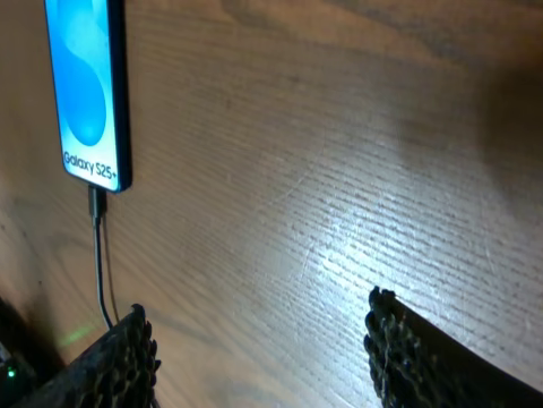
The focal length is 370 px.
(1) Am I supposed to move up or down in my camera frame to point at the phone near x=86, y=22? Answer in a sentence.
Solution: For the fingers to point right at the phone near x=86, y=22, the wrist-cam view says move up.
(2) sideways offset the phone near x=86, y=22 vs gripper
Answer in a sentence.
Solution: Lining my fingers up with the phone near x=86, y=22 takes a sideways move of 9.6 centimetres to the left.
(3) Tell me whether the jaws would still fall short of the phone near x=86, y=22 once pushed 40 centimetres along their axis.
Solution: No
